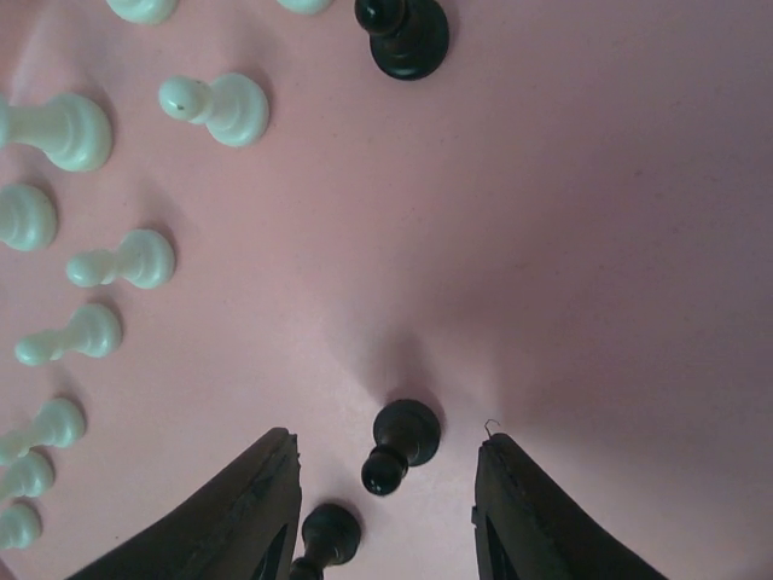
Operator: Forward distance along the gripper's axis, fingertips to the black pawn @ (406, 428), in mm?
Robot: 10 millimetres.
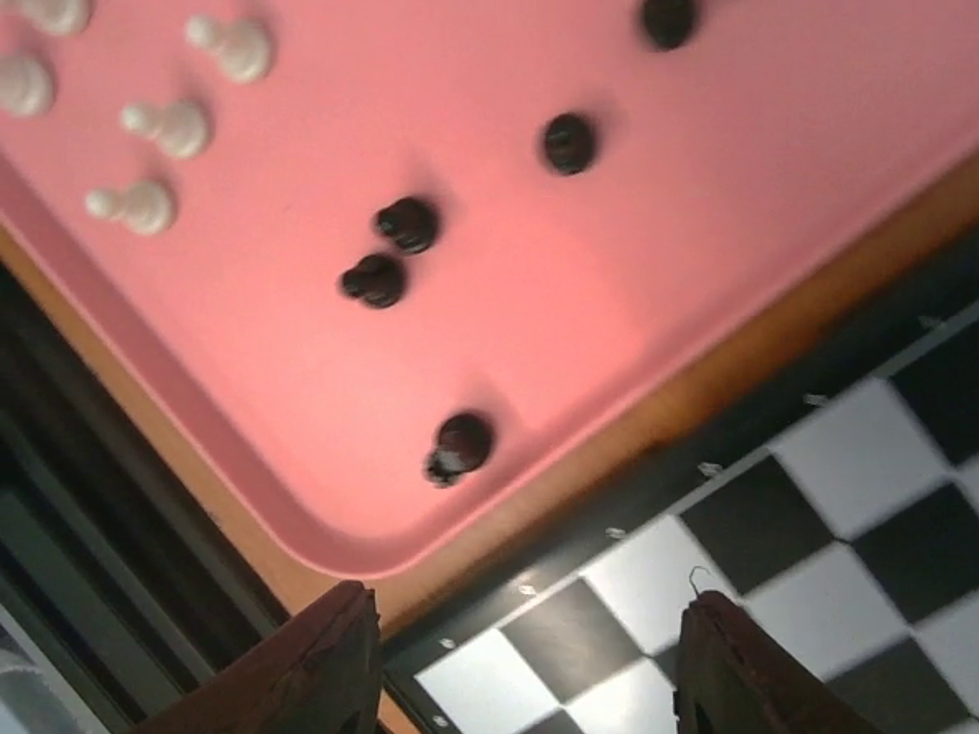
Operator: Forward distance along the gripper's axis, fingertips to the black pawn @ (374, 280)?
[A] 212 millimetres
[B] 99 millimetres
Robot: [B]
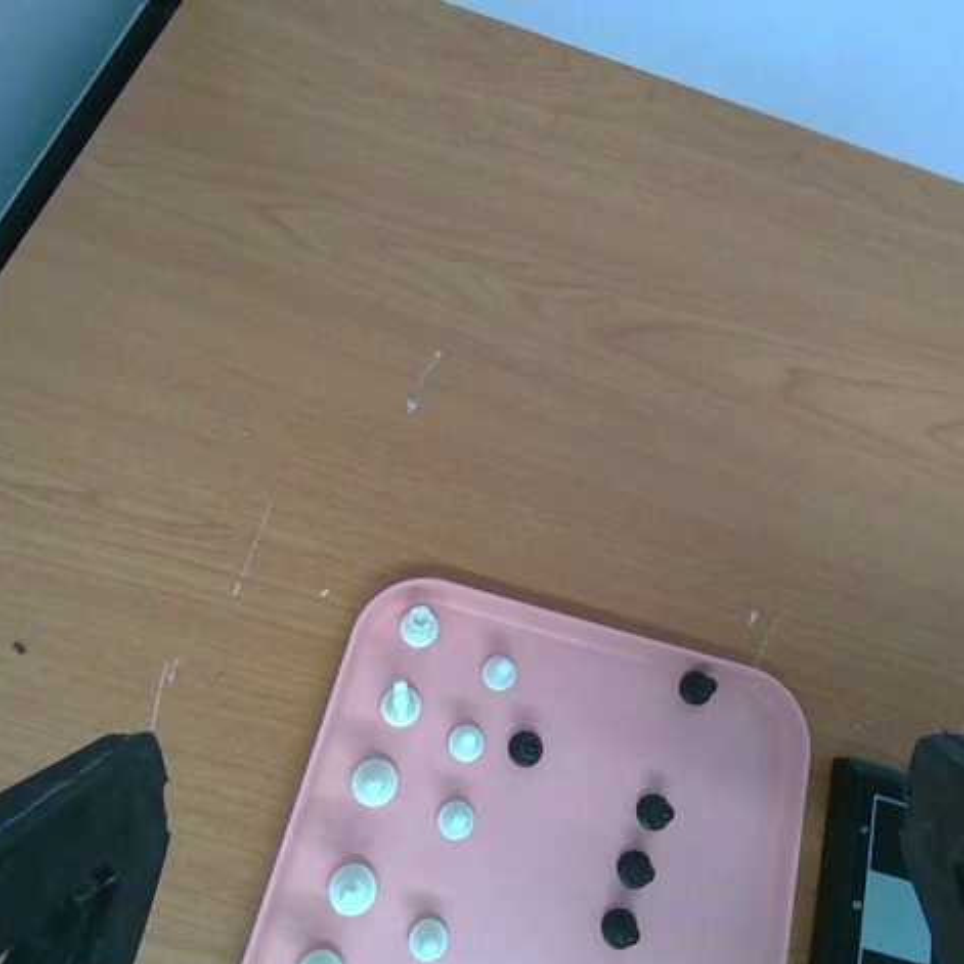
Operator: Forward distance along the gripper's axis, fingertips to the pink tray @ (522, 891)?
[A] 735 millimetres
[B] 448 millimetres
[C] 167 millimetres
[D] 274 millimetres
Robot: [C]
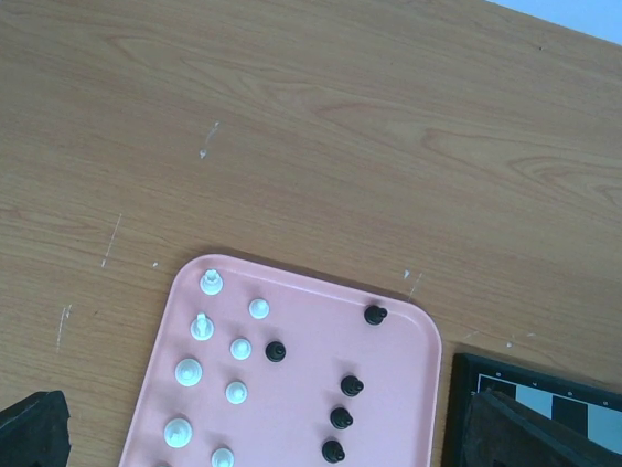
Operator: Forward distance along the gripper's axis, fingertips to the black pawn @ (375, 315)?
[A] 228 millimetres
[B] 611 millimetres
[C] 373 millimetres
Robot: [A]
